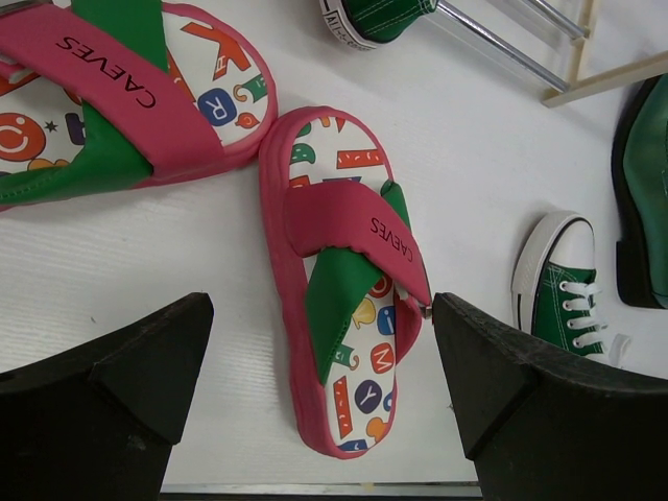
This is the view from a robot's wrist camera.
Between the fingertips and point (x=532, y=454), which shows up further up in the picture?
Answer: The fingertips
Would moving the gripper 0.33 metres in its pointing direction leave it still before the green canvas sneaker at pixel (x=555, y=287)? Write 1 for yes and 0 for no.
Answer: 0
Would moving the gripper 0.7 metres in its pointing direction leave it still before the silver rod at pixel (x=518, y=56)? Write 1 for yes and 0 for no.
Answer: 0
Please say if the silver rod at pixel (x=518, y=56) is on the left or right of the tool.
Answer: Right
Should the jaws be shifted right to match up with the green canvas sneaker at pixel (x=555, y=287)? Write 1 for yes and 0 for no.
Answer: 1
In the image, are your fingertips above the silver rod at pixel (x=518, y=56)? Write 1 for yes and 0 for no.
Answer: 0
